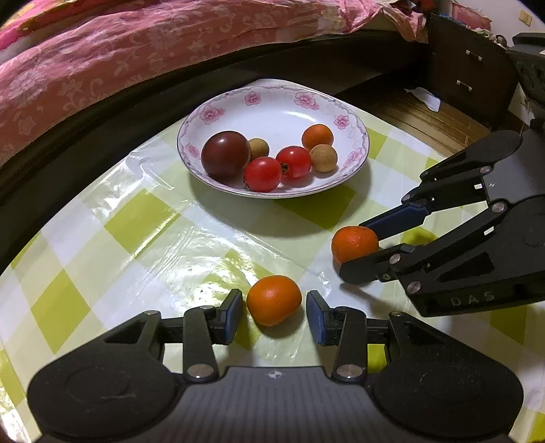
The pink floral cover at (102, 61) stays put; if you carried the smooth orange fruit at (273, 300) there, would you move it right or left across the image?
Left.

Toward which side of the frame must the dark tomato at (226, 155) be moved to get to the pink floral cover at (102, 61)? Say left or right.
Left.

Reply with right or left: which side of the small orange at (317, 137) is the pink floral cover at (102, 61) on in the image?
Left.

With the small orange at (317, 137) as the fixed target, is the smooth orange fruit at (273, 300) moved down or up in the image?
Up.

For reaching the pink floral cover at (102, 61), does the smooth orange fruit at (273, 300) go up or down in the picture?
Up.

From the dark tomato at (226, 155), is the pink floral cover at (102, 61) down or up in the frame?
Up.

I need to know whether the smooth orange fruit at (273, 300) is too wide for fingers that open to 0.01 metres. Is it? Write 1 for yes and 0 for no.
1

